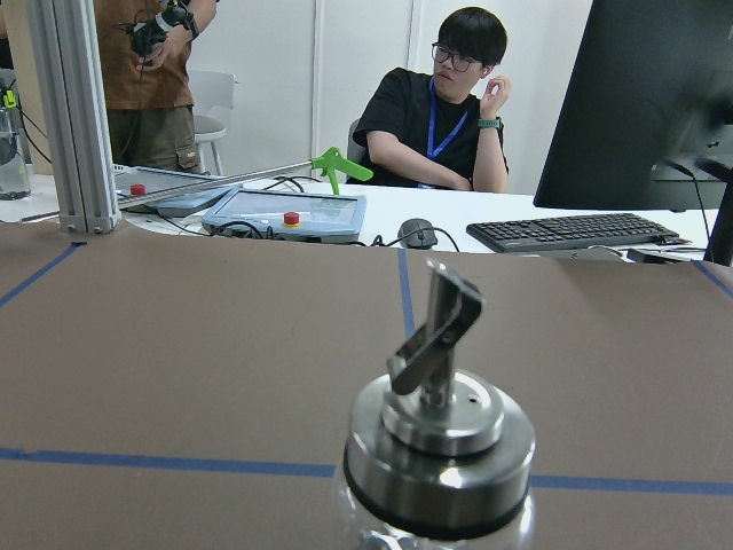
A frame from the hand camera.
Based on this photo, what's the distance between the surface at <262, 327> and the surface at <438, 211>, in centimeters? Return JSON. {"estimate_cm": 75.7}
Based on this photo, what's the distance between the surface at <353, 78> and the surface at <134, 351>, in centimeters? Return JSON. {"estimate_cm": 218.1}
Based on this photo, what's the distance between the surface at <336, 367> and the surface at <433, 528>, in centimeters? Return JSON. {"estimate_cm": 32.0}
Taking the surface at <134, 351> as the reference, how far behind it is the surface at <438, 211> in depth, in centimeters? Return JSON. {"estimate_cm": 73.7}
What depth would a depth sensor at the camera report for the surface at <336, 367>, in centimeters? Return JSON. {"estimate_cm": 45.1}
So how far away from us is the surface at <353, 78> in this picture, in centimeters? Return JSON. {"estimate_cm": 240.9}
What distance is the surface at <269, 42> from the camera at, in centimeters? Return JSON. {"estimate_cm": 235.1}
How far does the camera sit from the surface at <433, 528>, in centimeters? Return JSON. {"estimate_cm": 13.4}
